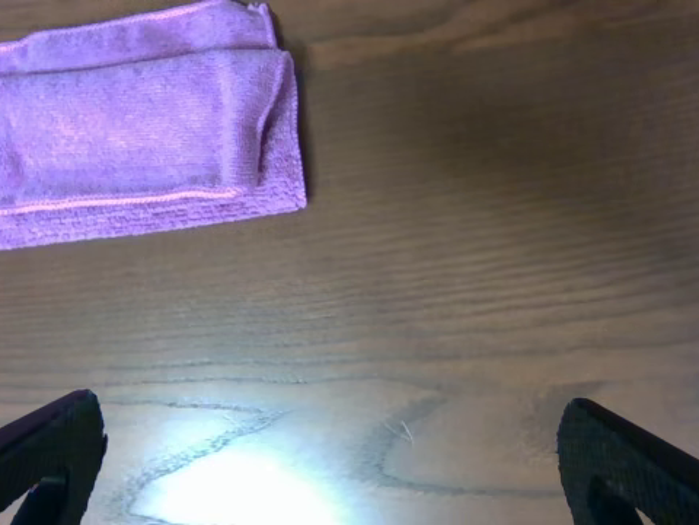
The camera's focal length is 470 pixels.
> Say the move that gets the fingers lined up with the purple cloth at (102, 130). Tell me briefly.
Move the gripper 120mm left and 30mm up.
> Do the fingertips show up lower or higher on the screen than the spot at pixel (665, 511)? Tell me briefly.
The fingertips are higher in the image.
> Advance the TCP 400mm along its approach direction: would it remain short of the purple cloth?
No
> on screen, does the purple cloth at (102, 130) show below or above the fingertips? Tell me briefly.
The purple cloth at (102, 130) appears above the fingertips in the frame.
